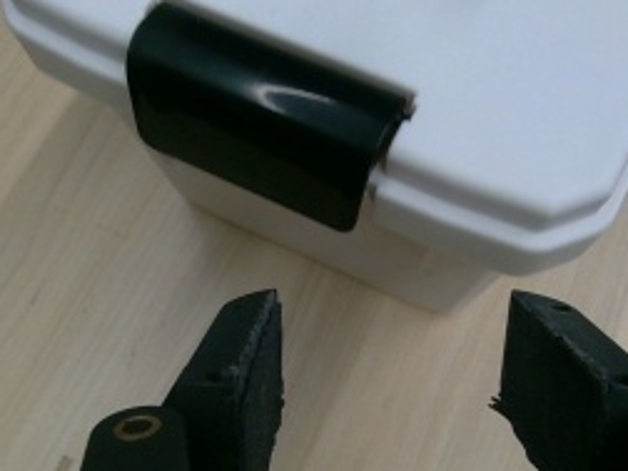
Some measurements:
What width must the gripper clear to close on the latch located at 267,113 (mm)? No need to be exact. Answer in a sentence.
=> The estimated width of the latch located at 267,113 is 37 mm.
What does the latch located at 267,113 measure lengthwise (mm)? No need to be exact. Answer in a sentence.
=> A ruler laid along the latch located at 267,113 would read about 68 mm.
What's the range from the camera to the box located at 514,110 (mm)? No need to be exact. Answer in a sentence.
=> The image puts the box located at 514,110 at a depth of 129 mm.
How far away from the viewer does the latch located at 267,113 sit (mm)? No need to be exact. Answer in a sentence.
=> Measured from the camera, the latch located at 267,113 is 130 mm away.
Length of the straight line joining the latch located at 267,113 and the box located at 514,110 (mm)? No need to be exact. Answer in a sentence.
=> Measured point to point, the latch located at 267,113 and the box located at 514,110 are 59 mm apart.
